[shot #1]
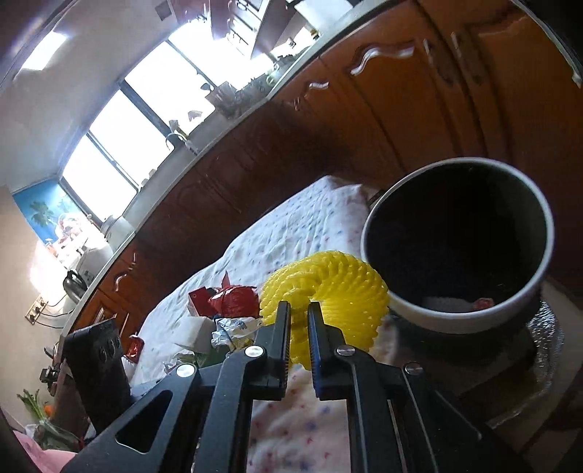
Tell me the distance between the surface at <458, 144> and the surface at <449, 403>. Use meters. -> 0.591
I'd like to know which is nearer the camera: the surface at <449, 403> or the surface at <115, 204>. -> surface at <449, 403>
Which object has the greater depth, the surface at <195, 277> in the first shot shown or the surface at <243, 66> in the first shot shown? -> surface at <243, 66> in the first shot shown
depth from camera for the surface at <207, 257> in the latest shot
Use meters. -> 1.712
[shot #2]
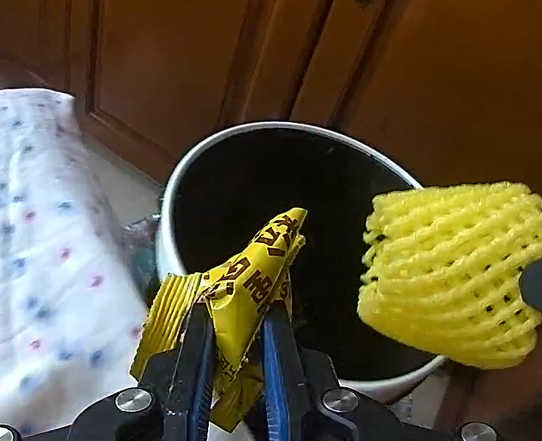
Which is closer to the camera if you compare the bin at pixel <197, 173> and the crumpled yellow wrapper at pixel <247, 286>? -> crumpled yellow wrapper
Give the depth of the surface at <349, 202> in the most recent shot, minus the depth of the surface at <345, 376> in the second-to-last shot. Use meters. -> 0.293
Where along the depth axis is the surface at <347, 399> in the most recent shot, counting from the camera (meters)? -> 0.080
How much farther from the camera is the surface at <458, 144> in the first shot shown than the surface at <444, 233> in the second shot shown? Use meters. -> 0.236
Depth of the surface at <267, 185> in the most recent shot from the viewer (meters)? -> 0.346
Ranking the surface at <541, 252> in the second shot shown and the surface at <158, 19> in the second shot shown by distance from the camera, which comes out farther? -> surface at <158, 19> in the second shot shown
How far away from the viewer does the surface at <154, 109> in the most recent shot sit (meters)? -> 0.757
